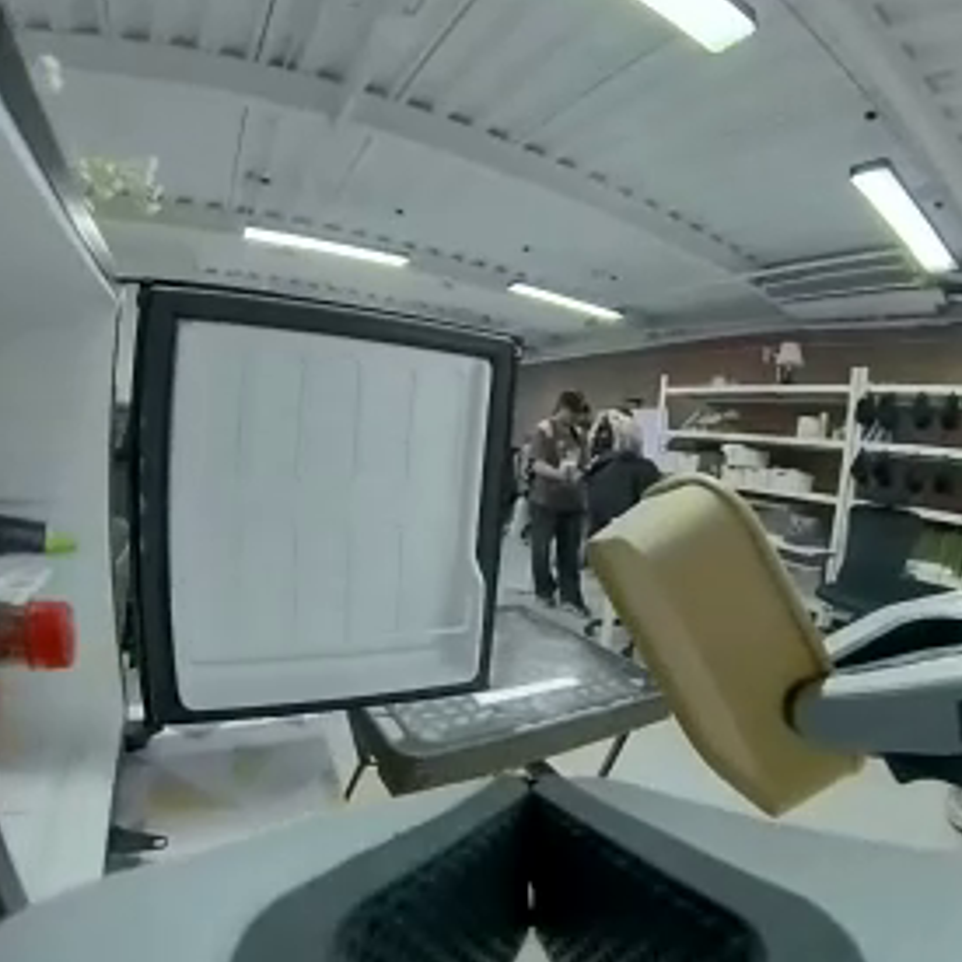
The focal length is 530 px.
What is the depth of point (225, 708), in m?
0.508
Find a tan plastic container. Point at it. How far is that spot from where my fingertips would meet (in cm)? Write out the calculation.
Where the fingertips would meet: at (562, 767), depth ~ 11.0 cm
Tan plastic container: at (711, 610), depth ~ 20.1 cm
Forward = object depth - fingertip depth = 20.1 - 11.0 = 9.1 cm
Right of the fingertips ~ 6.5 cm
Down from the fingertips ~ -1.9 cm
Straight-line distance = sqrt(forward**2 + right**2 + down**2) = sqrt(9.1**2 + 6.5**2 + (-1.9)**2) = 11.3 cm
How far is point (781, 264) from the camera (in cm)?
378.3
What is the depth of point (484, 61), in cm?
199.9
